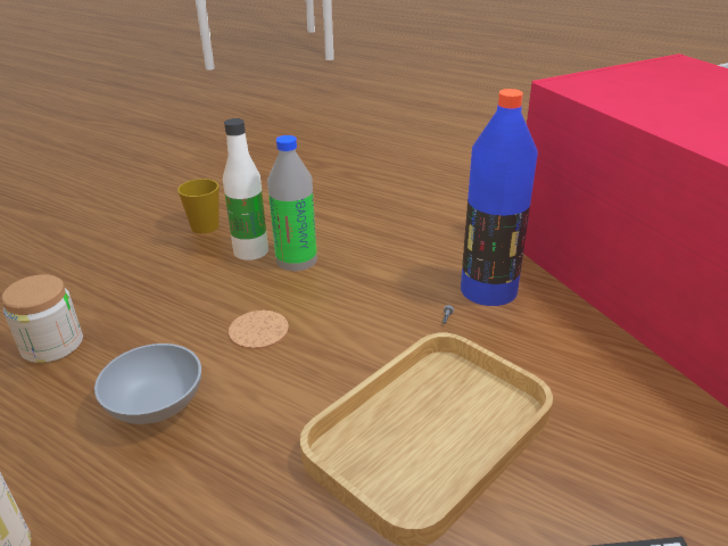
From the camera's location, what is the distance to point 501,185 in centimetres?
86.1

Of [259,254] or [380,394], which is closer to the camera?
[380,394]

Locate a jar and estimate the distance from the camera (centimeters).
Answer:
(41, 319), 83.7 centimeters

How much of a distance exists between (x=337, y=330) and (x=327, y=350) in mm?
46

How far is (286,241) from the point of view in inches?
40.49

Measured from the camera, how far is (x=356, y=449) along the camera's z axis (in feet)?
2.431

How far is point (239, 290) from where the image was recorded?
1014mm

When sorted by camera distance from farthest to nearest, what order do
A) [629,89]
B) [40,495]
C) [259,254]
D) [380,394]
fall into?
[259,254] > [629,89] > [380,394] > [40,495]

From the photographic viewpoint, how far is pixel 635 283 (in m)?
0.876

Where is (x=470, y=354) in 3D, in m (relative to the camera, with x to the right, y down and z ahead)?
(0.141, 0.108, 0.857)

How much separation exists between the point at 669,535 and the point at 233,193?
744mm

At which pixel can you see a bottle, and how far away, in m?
(498,205), 0.877 m

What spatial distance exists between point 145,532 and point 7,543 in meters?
0.124

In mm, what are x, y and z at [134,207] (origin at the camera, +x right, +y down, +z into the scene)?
(-445, -127, 1252)

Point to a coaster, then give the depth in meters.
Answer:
(258,329), 0.926 meters

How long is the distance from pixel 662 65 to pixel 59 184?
116.0cm

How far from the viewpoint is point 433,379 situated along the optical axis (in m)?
0.836

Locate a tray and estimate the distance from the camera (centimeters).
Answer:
(424, 436), 75.6 centimeters

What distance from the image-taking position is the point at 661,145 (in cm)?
77.9

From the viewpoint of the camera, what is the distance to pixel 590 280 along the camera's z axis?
0.955 metres
